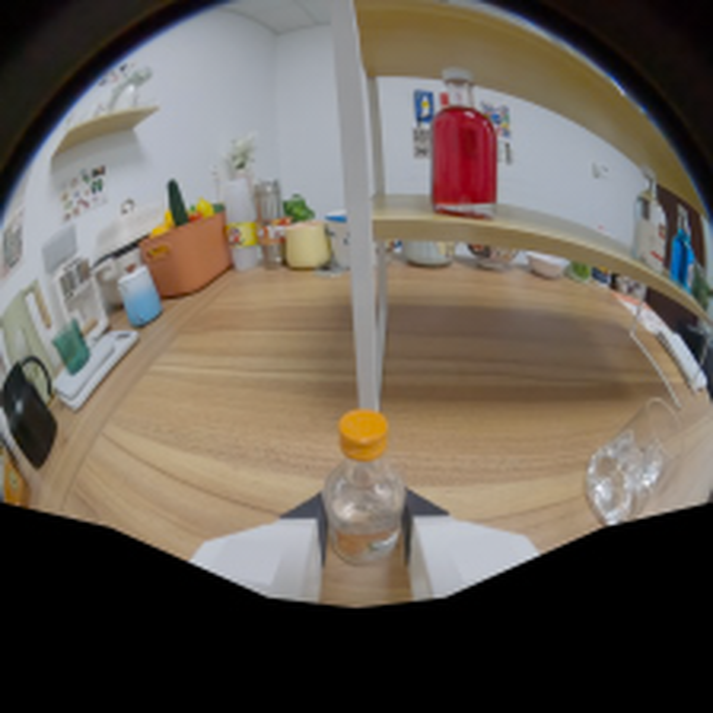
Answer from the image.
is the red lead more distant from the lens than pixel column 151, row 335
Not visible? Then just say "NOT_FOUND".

NOT_FOUND

Any white post in view?

yes

Depth of pixel column 428, row 154 minus depth of pixel column 494, row 498?

126.5 centimetres

Is there an orange basket in view?

yes

From the camera, how far is pixel column 393, row 501?

9.9 centimetres

From where the camera stands, is pixel column 332, row 160 or the orange cap closer? Not visible? Then just say "NOT_FOUND".

the orange cap

Can you see a yellow pot?

yes

